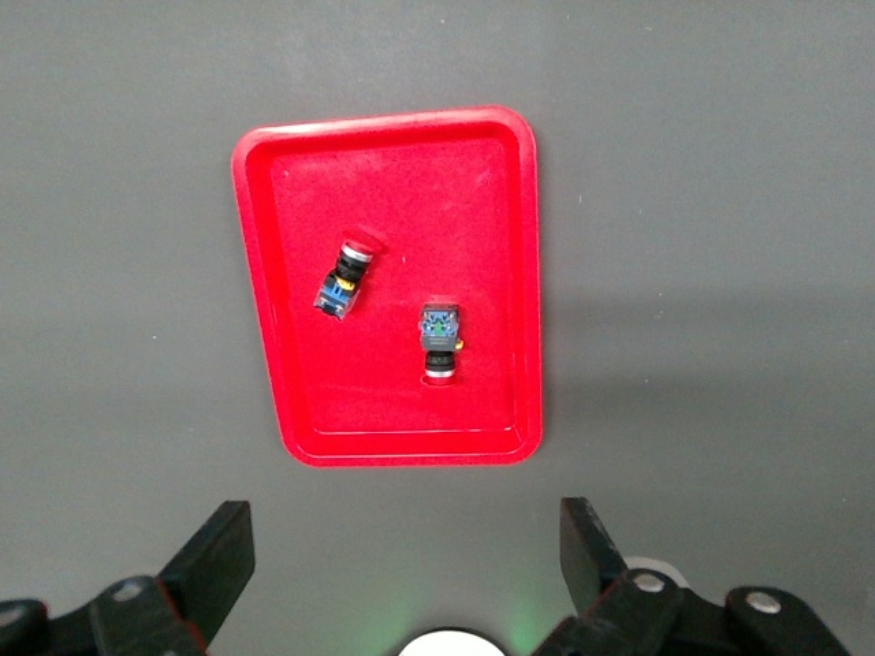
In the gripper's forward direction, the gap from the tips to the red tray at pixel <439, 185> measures 33 cm.
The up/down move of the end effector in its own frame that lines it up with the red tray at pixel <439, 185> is 17 cm up.
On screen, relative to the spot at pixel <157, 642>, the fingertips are higher.
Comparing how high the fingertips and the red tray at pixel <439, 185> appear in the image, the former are lower.
